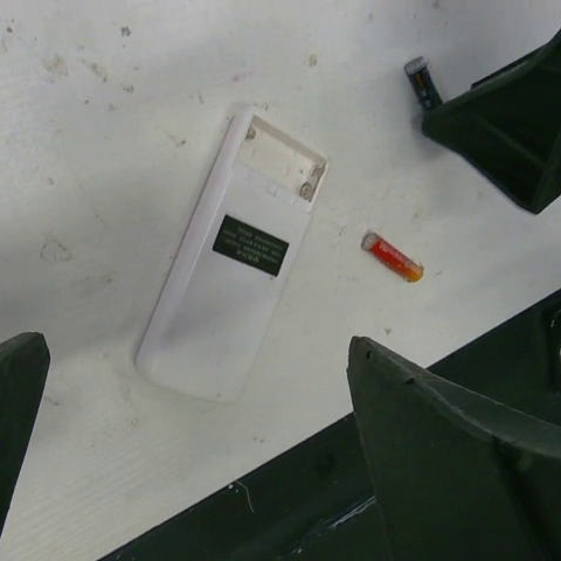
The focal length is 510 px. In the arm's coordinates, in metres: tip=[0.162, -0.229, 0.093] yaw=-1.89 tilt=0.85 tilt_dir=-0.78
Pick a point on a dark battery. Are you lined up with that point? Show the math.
Dark battery: at (417, 67)
Going straight down, the gripper lands at: (117, 299)
Offset right in the picture ≈ 0.164 m
Offset up in the picture ≈ 0.115 m
Picture right, in the arm's axes = (cos(yaw), sin(yaw)) = (cos(-1.89), sin(-1.89)) = (-0.314, -0.949)
Picture up, in the arm's axes = (-sin(yaw), cos(yaw)) = (0.949, -0.314)
Move = offset right × picture right + offset up × picture up = 0.164 × (-0.314, -0.949) + 0.115 × (0.949, -0.314) = (0.058, -0.192) m
Goal = tip + move = (0.162, -0.229) + (0.058, -0.192) = (0.220, -0.421) m
Distance to move = √(0.058² + (-0.192)²) = 0.201 m
Lined up (within 0.02 m)? 0.201 ≥ 0.02, so no
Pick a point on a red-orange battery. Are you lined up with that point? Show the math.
Red-orange battery: at (389, 256)
Going straight down, the gripper lands at: (117, 299)
Offset right in the picture ≈ 0.151 m
Offset up in the picture ≈ 0.014 m
Picture right, in the arm's axes = (cos(yaw), sin(yaw)) = (cos(-1.89), sin(-1.89)) = (-0.314, -0.949)
Picture up, in the arm's axes = (-sin(yaw), cos(yaw)) = (0.949, -0.314)
Move = offset right × picture right + offset up × picture up = 0.151 × (-0.314, -0.949) + 0.014 × (0.949, -0.314) = (-0.034, -0.148) m
Goal = tip + move = (0.162, -0.229) + (-0.034, -0.148) = (0.128, -0.377) m
Distance to move = √((-0.034)² + (-0.148)²) = 0.152 m
Lined up (within 0.02 m)? 0.152 ≥ 0.02, so no
